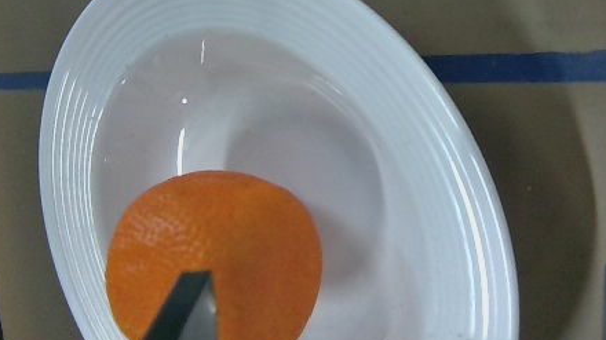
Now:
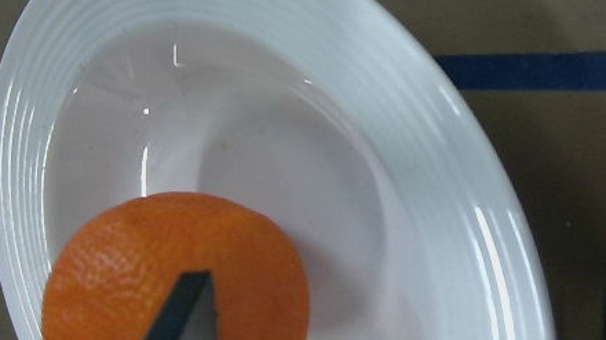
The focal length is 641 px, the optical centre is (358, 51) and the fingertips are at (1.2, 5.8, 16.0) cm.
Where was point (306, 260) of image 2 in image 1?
[319, 223]
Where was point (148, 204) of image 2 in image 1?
[190, 179]
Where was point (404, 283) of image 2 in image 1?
[400, 240]
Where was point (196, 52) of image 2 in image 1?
[225, 54]
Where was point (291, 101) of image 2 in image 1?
[306, 93]
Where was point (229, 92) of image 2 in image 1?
[252, 86]
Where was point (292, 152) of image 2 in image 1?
[306, 135]
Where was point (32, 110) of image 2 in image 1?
[82, 104]
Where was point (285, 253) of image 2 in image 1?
[303, 218]
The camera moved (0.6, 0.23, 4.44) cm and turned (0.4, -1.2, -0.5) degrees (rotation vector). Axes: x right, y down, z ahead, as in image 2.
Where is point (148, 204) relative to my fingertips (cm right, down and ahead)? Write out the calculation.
Match in image 1: (190, 179)
Lens distortion: small
With the camera's turn undone = (190, 179) rotated by (-0.4, 1.2, 0.5) degrees = (203, 182)
Disparity in x = 203 - 148 = 55 px
Pixels from centre = 203 - 358 = -155 px
Depth = (focal length * move right - pixels from centre * move ahead) / disparity = (641 * 0.6 - (-155) * 4.44) / 55 = (384.6 - (-688.2)) / 55 = 1072.8 / 55 = 19.5 cm
Right of the camera = (x - centre x) * depth / focal length = (148 - 358) * 19.5 / 641 = -6.4 cm
Down from the camera = (y - centre y) * depth / focal length = (204 - 51) * 19.5 / 641 = 4.7 cm
Offset = (right, down, depth) - fingertips = (-6.4, 4.7, 19.5) - (1.2, 5.8, 16.0) = (-7.6, -1.1, 3.5) cm
Would the fingertips close on that exact spot? no
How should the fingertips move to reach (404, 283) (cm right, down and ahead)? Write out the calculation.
Match in image 1: (400, 240)
Lens distortion: small
With the camera's turn undone = (400, 240) rotated by (-0.4, 1.2, 0.5) degrees = (412, 246)
Disparity in y = 246 - 283 = -37 px
Pixels from centre = 246 - 51 = 195 px
Depth = (focal length * move down - pixels from centre * move ahead) / disparity = (641 * 0.23 - 195 * 4.44) / (-37) = (147.43 - 865.8) / (-37) = -718.37 / (-37) = 19.4 cm
Right of the camera = (x - centre x) * depth / focal length = (404 - 358) * 19.4 / 641 = 1.4 cm
Down from the camera = (y - centre y) * depth / focal length = (283 - 51) * 19.4 / 641 = 7.0 cm
Offset = (right, down, depth) - fingertips = (1.4, 7.0, 19.4) - (1.2, 5.8, 16.0) = (0.2, 1.2, 3.4) cm
Would the fingertips close on that exact spot? no
